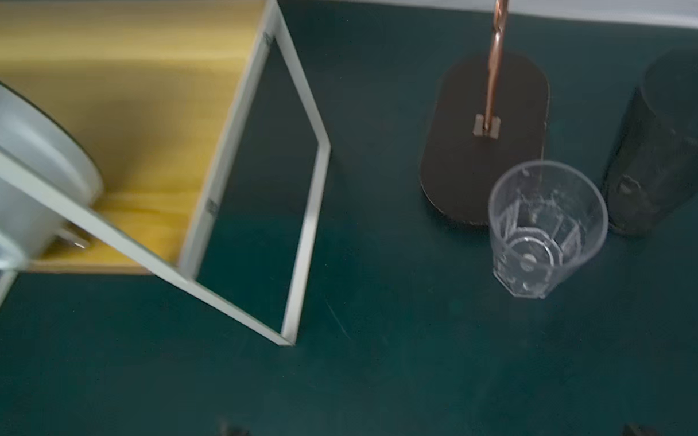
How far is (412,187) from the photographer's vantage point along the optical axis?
40.3 cm

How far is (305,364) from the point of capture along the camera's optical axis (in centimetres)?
34.0

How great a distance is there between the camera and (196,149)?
249 millimetres

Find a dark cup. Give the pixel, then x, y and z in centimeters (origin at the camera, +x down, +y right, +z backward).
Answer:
(683, 136), at (-5.0, 21.7, -21.7)

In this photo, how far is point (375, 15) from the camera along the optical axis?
1.800 ft

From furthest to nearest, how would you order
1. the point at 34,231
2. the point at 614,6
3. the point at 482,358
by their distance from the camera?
the point at 614,6 → the point at 482,358 → the point at 34,231

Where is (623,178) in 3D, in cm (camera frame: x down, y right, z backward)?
(-3.0, 22.1, -27.8)

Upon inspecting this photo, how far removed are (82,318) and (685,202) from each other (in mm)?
535

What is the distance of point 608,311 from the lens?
0.995ft

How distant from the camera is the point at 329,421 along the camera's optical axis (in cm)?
31.4

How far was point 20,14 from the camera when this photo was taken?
34.8 centimetres

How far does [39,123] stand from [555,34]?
20.37 inches

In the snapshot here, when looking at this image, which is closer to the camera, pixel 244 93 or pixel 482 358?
pixel 244 93

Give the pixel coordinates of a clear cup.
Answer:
(545, 226)

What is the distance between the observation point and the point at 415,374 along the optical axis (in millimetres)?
316

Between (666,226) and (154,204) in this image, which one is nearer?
(154,204)

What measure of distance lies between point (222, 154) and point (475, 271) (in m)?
0.231

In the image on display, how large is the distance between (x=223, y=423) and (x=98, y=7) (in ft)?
1.025

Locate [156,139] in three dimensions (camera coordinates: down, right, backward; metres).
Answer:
(-0.043, -0.110, -0.258)
